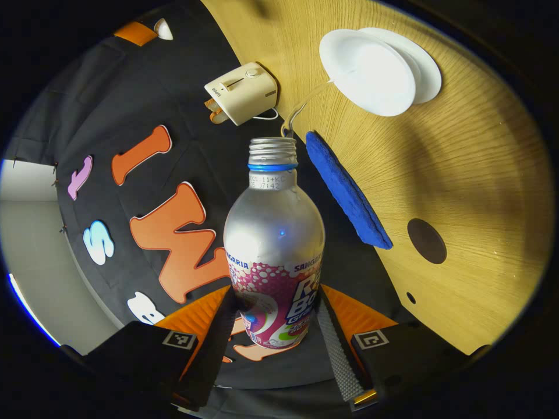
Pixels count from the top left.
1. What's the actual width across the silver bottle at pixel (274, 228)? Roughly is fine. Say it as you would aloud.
fifty-one millimetres
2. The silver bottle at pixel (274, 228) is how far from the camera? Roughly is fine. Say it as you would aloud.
eighty-three millimetres
